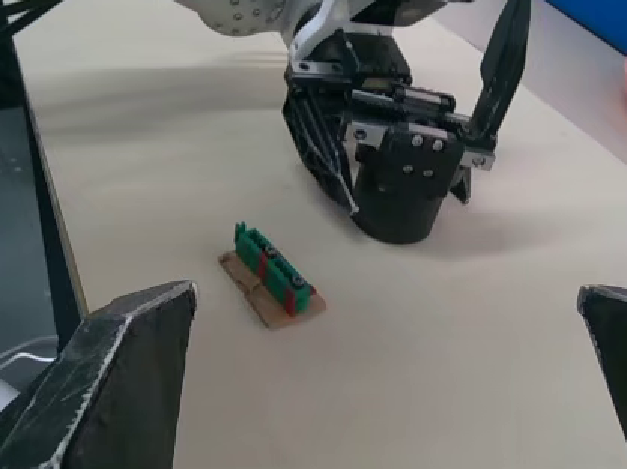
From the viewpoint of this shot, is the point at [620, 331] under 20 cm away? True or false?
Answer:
true
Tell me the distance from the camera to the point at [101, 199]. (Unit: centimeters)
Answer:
around 30.0 cm
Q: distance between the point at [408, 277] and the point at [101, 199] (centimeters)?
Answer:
around 15.7 cm
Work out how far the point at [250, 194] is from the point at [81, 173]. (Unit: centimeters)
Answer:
around 8.6 cm
